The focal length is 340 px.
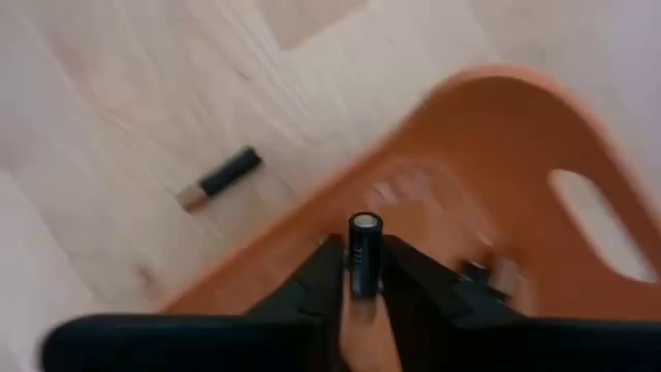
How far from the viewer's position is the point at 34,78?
0.153 metres

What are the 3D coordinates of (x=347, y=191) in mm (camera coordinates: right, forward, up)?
(7, 165, -2)

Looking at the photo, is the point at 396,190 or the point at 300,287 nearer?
the point at 300,287

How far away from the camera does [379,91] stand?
0.544 ft

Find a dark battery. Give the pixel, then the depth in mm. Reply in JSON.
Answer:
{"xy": [364, 253], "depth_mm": 93}

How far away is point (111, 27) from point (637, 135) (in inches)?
10.66

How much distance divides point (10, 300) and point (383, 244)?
0.180 m

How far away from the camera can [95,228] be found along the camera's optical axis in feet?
0.519

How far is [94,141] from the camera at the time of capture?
6.17 inches

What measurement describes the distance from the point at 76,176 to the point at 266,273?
101 millimetres

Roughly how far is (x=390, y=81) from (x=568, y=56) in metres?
0.095

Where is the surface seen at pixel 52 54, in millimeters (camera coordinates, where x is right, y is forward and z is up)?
(-130, 154, 62)

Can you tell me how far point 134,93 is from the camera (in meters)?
0.157

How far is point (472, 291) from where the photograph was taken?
68mm

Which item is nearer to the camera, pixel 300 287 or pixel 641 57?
pixel 300 287

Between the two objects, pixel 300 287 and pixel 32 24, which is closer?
pixel 300 287

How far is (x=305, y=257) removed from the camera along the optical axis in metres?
0.164

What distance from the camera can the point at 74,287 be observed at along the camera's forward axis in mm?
159

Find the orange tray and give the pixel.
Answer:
[516,134]
